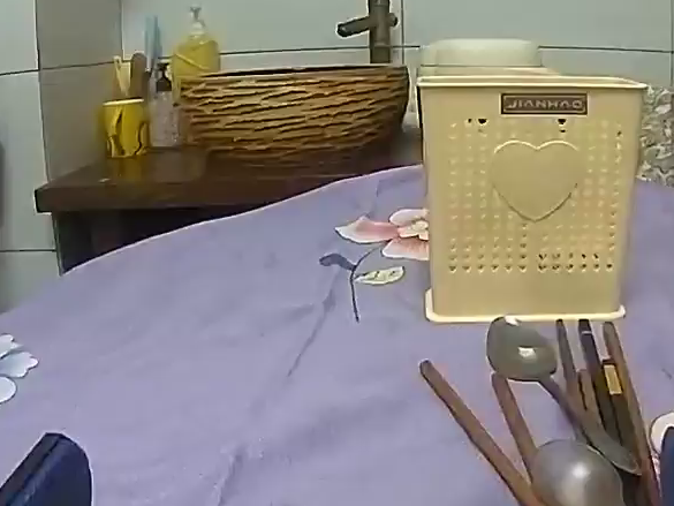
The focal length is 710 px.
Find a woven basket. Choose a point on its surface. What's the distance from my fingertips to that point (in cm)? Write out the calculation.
Where the fingertips would meet: at (374, 418), depth ~ 13.1 cm
Woven basket: at (281, 112), depth ~ 102.0 cm
Forward = object depth - fingertip depth = 102.0 - 13.1 = 88.9 cm
Right of the fingertips ~ -13.7 cm
Down from the fingertips ~ -21.3 cm
Distance = sqrt(forward**2 + right**2 + down**2) = sqrt(88.9**2 + (-13.7)**2 + (-21.3)**2) = 92.4 cm
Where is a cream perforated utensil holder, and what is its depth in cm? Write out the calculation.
Position in the image: (531, 164)
Edges: (427, 198), (631, 194)
Size in pixels = sqrt((631 - 427)**2 + (198 - 194)**2) = 204 px
True size ~ 13.0 cm
Depth = focal length * true size / size in pixels = 710 * 13.0 / 204 = 45.2 cm
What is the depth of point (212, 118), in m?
1.056
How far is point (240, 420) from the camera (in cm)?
33.8
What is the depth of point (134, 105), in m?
1.266
